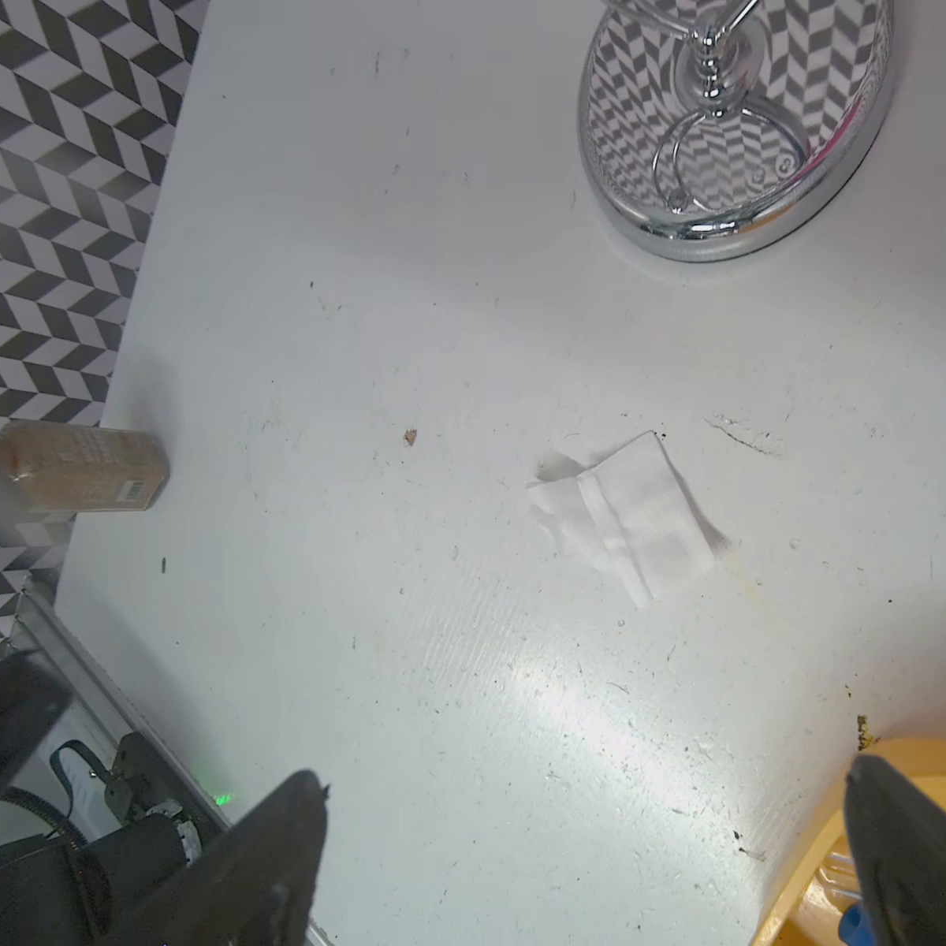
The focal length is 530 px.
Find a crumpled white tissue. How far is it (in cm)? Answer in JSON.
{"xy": [631, 515], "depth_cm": 27.6}
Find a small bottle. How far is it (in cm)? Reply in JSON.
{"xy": [82, 468], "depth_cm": 39.6}
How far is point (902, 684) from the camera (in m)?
0.228
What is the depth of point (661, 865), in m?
0.267
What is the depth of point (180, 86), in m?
0.461
